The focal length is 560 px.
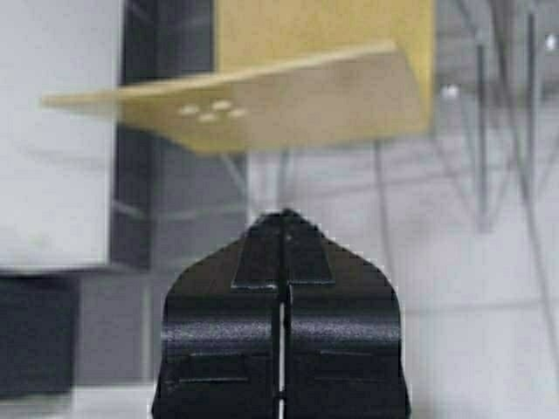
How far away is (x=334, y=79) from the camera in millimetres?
583

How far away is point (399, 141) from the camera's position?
4.103 ft

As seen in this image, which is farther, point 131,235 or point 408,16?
point 131,235

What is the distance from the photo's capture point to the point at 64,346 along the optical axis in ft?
4.365

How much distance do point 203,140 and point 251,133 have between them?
71mm

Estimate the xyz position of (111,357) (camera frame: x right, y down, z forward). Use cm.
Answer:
(-46.1, 38.8, 135.1)

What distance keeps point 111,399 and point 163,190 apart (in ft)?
1.697

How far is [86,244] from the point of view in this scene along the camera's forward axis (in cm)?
116.0

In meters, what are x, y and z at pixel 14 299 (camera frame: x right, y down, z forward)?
(-0.628, 0.226, 1.221)

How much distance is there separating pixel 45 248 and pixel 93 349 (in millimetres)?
415

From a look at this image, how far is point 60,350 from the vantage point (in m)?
1.319

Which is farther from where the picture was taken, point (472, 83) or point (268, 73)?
point (472, 83)

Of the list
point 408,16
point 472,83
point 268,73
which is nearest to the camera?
point 268,73

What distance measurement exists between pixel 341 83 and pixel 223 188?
0.819 meters

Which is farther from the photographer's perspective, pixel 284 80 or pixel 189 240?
pixel 189 240

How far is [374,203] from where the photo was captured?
4.050ft

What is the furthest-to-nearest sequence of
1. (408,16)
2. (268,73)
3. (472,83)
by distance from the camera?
(472,83) > (408,16) > (268,73)

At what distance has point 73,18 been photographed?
4.016 ft

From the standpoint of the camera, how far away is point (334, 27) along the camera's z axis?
3.066 feet

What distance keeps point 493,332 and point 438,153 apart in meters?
0.384

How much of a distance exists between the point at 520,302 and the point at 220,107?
73.4 centimetres

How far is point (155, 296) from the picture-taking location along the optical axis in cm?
135.0

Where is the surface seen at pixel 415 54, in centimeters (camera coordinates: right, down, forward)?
(17.4, -22.2, 88.1)
